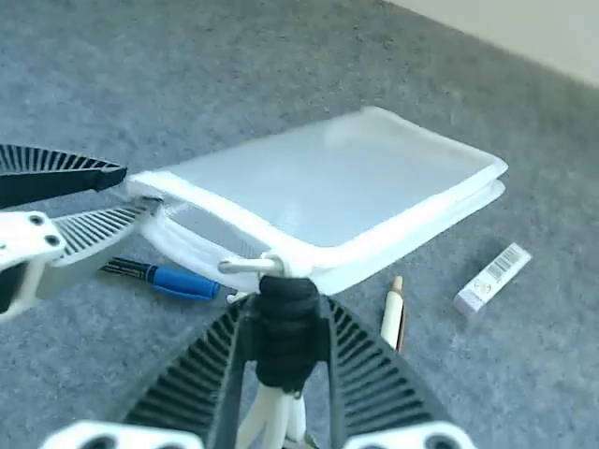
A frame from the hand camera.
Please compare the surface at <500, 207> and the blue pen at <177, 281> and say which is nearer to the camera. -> The blue pen at <177, 281>
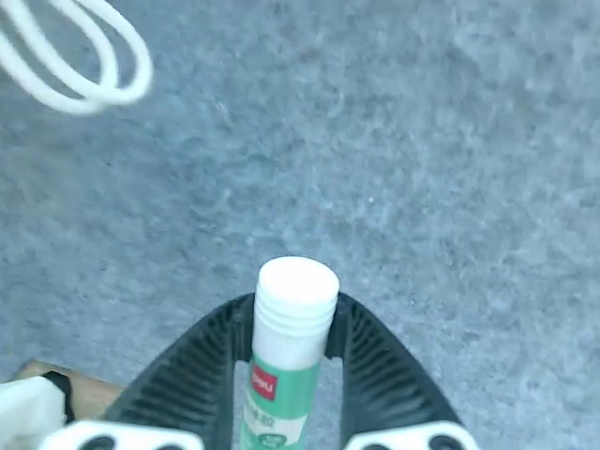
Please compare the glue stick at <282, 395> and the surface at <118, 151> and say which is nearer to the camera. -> The glue stick at <282, 395>
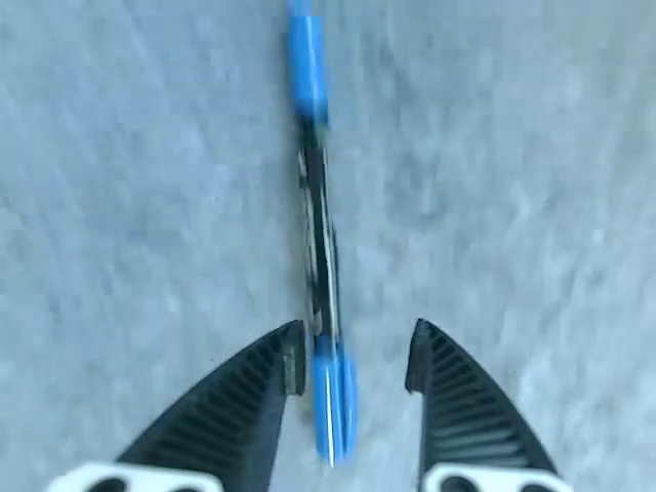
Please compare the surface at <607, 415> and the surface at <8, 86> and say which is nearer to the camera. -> The surface at <8, 86>
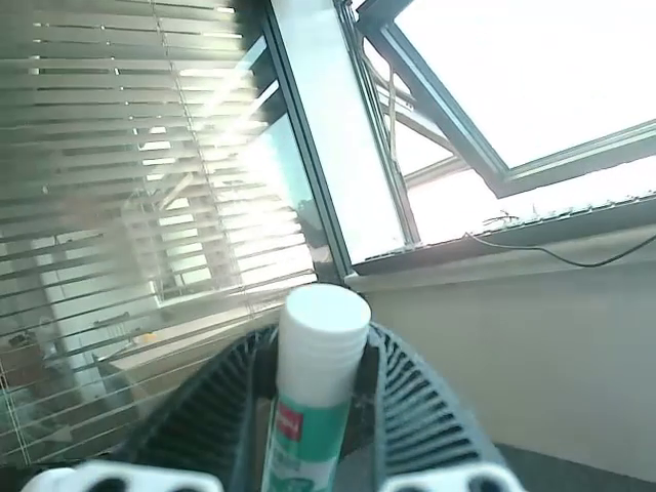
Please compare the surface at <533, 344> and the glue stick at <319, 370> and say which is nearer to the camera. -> The glue stick at <319, 370>
